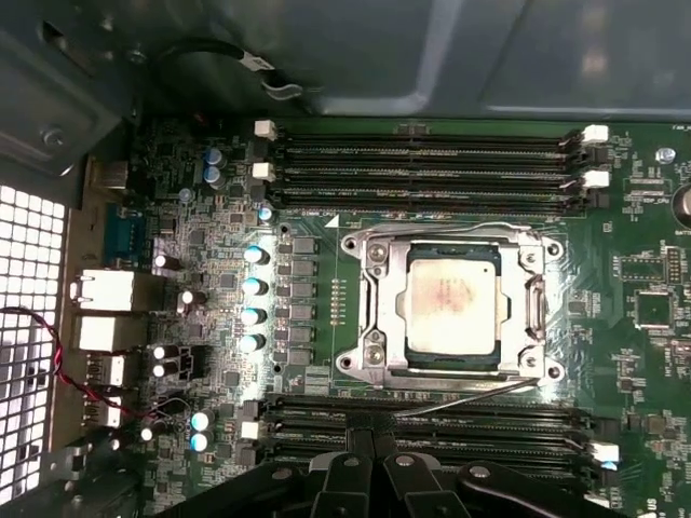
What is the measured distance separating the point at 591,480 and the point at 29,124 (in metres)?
0.247

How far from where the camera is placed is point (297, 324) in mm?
200

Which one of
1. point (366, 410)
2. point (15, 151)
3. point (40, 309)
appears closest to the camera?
point (15, 151)

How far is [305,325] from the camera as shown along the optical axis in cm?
20.0

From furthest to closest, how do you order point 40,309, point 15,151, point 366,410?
1. point 366,410
2. point 40,309
3. point 15,151

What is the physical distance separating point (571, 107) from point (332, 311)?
146 mm

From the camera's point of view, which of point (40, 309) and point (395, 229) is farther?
point (395, 229)

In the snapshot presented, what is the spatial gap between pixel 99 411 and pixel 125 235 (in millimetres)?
81

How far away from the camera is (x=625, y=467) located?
18.7 cm

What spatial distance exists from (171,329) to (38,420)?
6.1cm

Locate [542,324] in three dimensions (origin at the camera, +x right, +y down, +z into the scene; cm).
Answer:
(8.8, 2.7, 19.0)

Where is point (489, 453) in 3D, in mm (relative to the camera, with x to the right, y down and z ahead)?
(64, 84, 188)

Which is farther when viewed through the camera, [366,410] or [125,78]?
[366,410]

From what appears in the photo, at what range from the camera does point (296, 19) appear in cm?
14.9

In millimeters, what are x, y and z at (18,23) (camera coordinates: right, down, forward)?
(-90, -67, 117)

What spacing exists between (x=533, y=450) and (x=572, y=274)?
0.081 m

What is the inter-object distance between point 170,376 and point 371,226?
0.393 ft

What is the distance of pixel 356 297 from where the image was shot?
0.659 feet

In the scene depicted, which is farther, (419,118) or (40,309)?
(419,118)

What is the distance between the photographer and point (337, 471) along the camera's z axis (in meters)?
0.100

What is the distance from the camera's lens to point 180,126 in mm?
214

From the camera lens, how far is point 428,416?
19.2 centimetres

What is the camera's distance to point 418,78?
0.182 m
